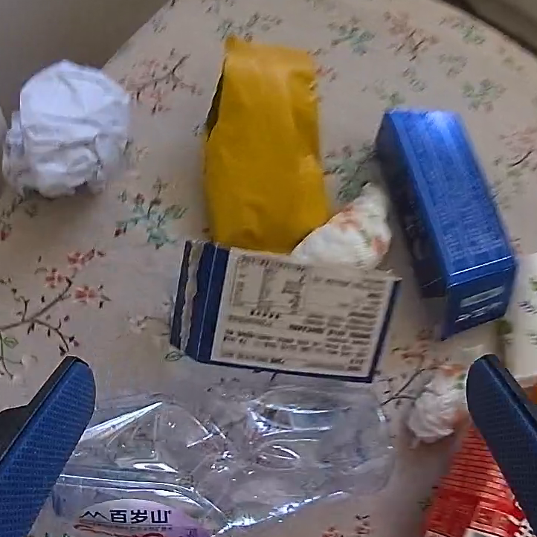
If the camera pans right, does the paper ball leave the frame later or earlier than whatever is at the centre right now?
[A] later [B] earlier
[B]
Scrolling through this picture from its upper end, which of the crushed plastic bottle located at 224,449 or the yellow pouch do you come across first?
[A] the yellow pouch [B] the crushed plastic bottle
[A]
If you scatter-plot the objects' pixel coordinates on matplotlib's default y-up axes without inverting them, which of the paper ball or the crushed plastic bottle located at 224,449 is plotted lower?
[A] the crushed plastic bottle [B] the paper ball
[B]
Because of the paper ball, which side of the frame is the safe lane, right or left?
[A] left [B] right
[B]
